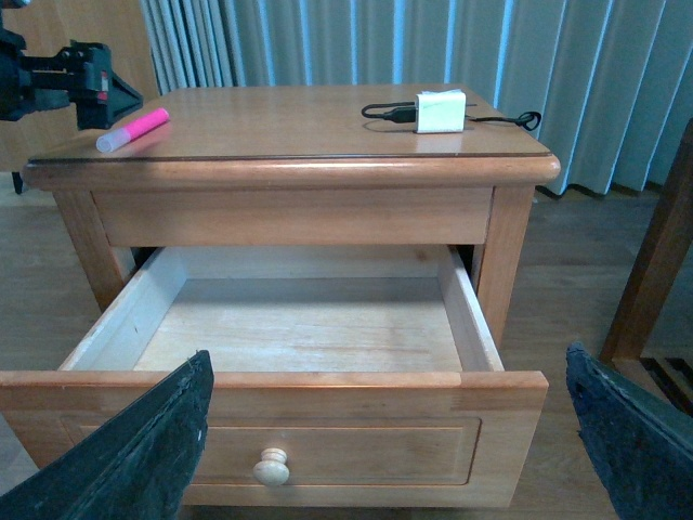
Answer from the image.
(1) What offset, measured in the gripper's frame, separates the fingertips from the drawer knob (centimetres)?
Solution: Left: 6.1 cm; down: 20.0 cm; forward: 10.9 cm.
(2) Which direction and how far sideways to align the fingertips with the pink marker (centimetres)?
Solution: Left: 22.7 cm.
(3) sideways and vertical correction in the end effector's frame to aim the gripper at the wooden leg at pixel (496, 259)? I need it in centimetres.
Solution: Right: 13.8 cm; down: 13.9 cm.
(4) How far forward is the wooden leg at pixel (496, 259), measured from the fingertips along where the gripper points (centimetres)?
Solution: 29.7 cm.
